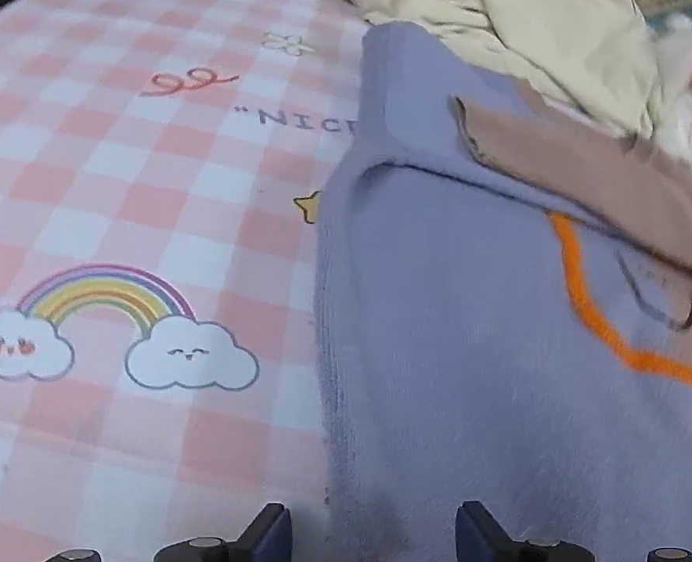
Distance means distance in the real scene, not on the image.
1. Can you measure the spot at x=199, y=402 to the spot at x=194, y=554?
Approx. 92 mm
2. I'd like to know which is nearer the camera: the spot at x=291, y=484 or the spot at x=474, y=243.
The spot at x=291, y=484
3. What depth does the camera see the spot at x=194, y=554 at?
Approx. 92 mm
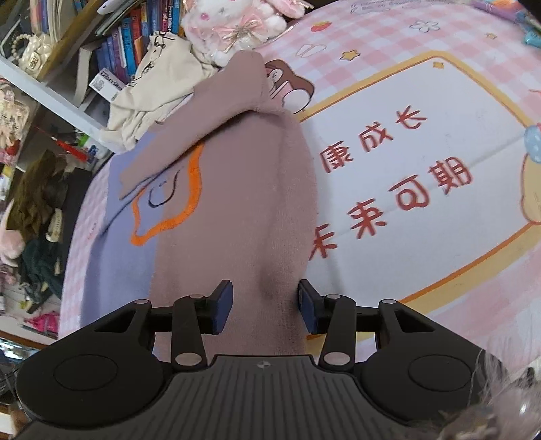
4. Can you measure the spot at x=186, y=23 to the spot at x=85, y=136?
Approx. 473 mm
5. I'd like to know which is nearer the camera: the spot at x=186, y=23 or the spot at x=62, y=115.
The spot at x=186, y=23
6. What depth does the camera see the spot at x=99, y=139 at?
Approx. 506 mm
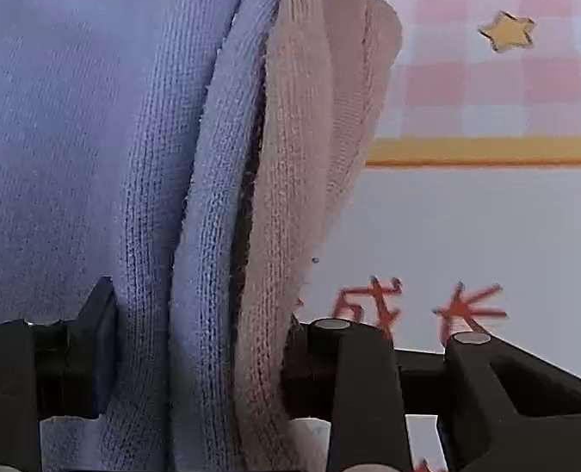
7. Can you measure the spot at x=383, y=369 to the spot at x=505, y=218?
Approx. 155 mm
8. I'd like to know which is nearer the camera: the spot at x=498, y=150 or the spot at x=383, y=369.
The spot at x=383, y=369
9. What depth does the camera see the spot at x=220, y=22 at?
Approx. 140 mm
